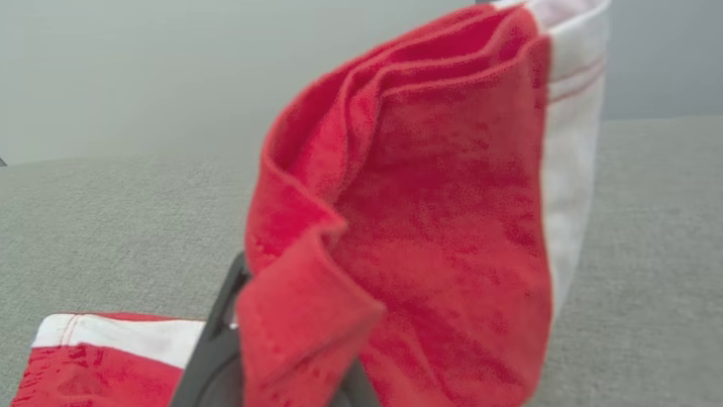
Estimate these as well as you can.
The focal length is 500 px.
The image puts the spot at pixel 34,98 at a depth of 0.81 m.
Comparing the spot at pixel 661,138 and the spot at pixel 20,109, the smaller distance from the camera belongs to the spot at pixel 661,138.
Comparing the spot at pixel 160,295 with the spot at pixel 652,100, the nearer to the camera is the spot at pixel 160,295.
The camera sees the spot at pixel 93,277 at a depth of 0.28 m.
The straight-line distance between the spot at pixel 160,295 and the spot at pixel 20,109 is 0.81 m.
